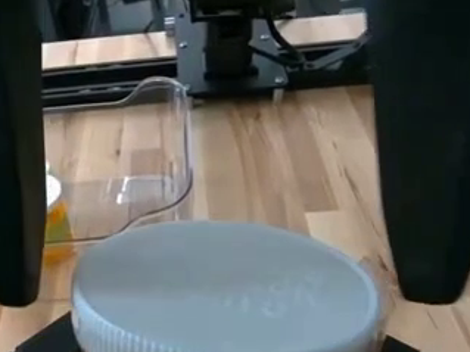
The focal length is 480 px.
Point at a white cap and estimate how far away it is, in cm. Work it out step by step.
Position in the image: (229, 312)
Edge pixels: (74, 315), (379, 315)
Apparent span = 379 - 74 = 305 px
Physical span ~ 4.5 cm
Distance = focal length * physical span / apparent span = 480 * 4.5 / 305 = 7.1 cm
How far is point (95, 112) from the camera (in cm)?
58.2
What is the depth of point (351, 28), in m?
0.637
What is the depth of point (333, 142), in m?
0.504
